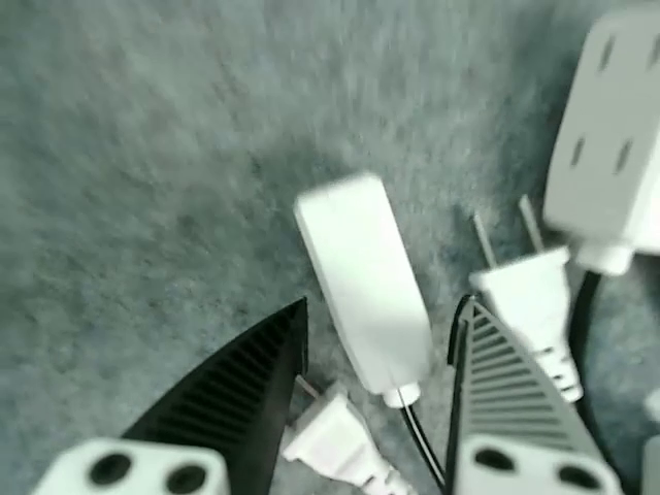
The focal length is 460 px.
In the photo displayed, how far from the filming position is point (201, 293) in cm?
13.1

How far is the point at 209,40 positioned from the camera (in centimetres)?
12.1

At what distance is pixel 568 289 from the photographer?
122 mm

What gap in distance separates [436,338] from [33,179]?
0.12 meters

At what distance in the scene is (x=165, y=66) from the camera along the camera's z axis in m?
0.12

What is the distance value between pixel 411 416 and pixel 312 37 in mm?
103

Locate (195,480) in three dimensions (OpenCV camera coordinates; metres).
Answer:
(-0.021, 0.037, 0.074)

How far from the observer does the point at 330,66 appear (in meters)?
0.12

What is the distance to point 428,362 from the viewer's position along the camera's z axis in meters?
0.12

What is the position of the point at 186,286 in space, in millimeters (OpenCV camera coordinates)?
(-40, 11, 131)

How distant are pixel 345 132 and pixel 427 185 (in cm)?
2.5

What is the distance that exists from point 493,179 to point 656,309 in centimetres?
5.6

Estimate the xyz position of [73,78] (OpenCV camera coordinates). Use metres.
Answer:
(-0.069, -0.045, 0.125)

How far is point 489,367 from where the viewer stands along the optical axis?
0.10 m

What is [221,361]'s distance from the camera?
0.334 feet

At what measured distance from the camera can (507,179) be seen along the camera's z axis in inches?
4.74

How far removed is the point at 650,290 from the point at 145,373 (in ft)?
0.46

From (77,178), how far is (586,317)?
0.462ft
